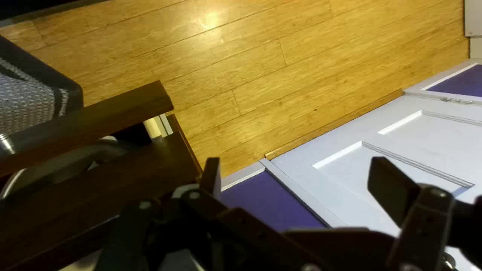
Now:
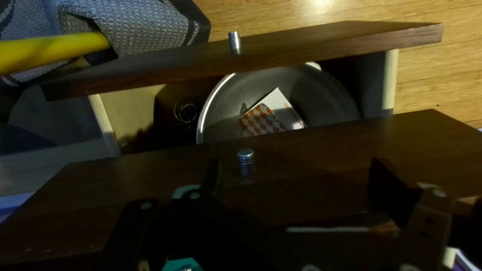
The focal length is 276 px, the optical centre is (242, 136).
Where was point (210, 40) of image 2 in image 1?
[85, 103]
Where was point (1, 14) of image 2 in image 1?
out of view
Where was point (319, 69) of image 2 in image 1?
[115, 140]
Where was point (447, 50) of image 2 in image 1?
[306, 64]
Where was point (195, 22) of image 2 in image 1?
[61, 90]
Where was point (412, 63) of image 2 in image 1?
[283, 80]
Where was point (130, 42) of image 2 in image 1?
out of view
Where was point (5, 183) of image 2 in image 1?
out of view
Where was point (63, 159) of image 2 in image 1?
out of view
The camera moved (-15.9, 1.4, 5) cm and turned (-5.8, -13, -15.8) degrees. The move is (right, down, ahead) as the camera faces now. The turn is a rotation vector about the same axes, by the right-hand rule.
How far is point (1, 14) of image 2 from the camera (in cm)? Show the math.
Match in image 1: out of view, so can't triangulate
Depth by eye ≈ 99.4 cm
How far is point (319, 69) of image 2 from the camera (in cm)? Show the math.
Match in image 1: (115, 140)
Lens distortion: small
Corrected for the turn = (115, 140) rotated by (5.8, 13, 15.8) degrees = (190, 89)
Shift in x = 190 − 319 = -129 px
Pixels from centre = 190 − 242 = -52 px
Depth = (focal length × move right − pixels from centre × move ahead) ÷ shift = (276 × (-15.9) − (-52) × 5) ÷ (-129) = (-4388.4 − (-260)) ÷ (-129) = -4128.4 ÷ (-129) = 32.0 cm
